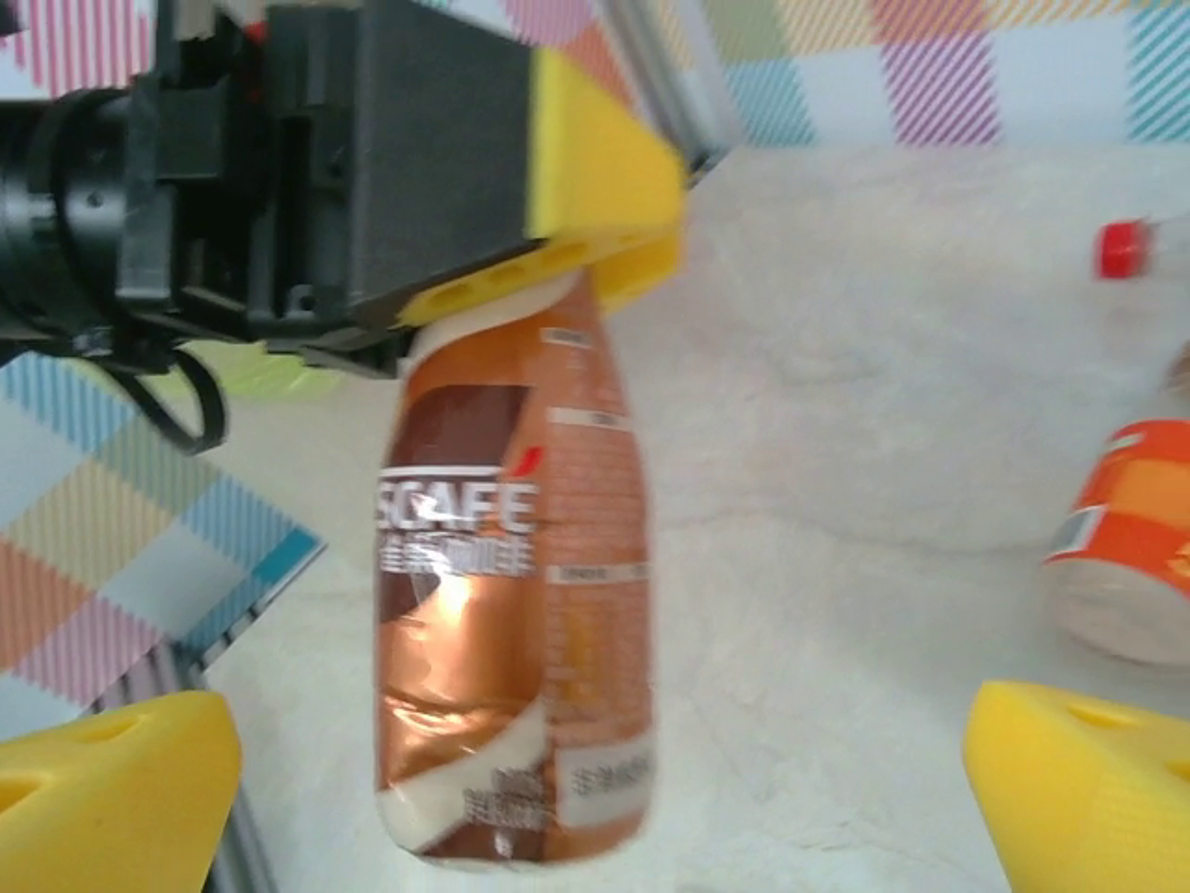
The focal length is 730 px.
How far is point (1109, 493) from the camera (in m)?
0.279
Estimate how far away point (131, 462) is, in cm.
59.6
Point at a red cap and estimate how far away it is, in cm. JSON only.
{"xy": [1122, 259], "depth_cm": 37.8}
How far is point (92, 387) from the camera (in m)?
0.564
